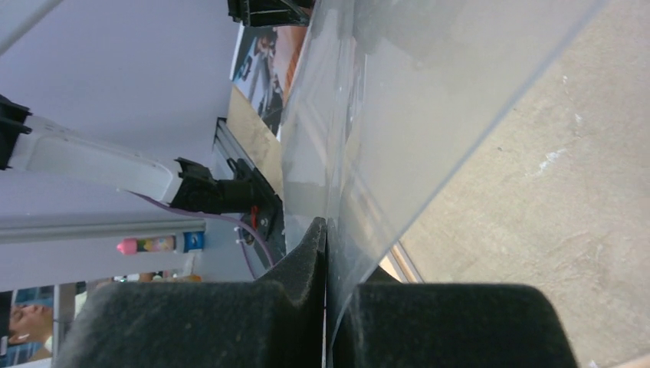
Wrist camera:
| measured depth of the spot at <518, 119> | 23.7 centimeters. |
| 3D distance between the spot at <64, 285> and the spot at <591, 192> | 141.4 centimeters. |
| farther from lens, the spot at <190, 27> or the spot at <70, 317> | The spot at <70, 317>. |
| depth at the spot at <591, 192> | 20.2 centimeters. |
